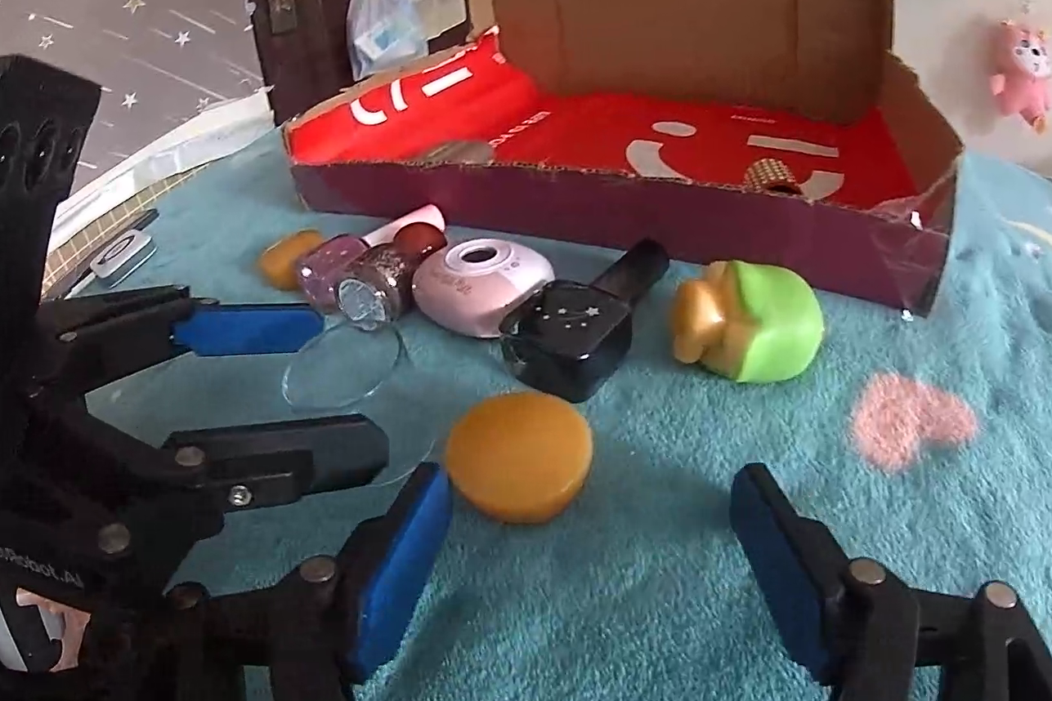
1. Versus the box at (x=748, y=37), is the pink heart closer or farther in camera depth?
closer
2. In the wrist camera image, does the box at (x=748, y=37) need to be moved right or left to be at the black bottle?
left
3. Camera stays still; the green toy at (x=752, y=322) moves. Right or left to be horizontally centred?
left
